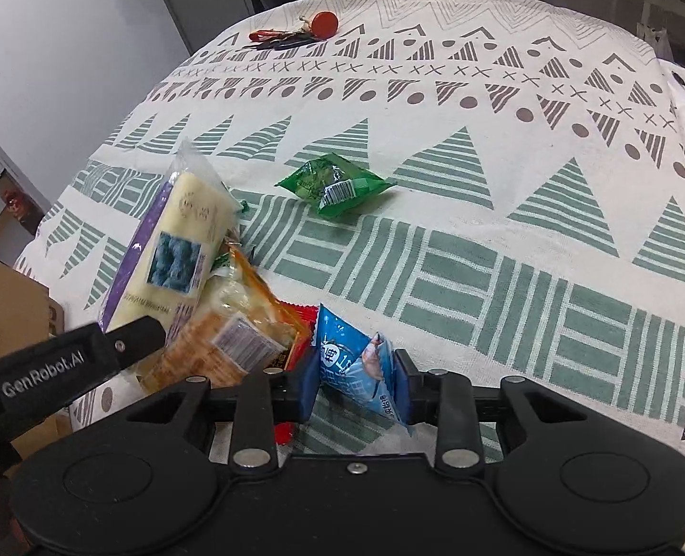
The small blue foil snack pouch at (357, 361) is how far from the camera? The distance from the camera to the small blue foil snack pouch at (357, 361) comes out to 12.5 centimeters.
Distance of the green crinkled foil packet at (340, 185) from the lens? The depth at the green crinkled foil packet at (340, 185) is 19.1 centimeters.
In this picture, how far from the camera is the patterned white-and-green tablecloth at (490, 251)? The patterned white-and-green tablecloth at (490, 251) lies at roughly 17.2 centimeters from the camera.
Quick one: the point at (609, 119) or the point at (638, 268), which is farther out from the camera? Of the point at (638, 268) and the point at (609, 119), the more distant from the viewpoint is the point at (609, 119).
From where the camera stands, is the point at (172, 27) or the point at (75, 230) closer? Of the point at (172, 27) and the point at (75, 230), the lower depth value goes to the point at (75, 230).
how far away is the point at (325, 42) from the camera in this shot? The picture puts the point at (325, 42) at a depth of 37.3 centimeters.
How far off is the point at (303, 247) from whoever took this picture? The depth at the point at (303, 247) is 21.0 centimeters.
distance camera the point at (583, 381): The point at (583, 381) lies at roughly 13.2 centimeters from the camera.
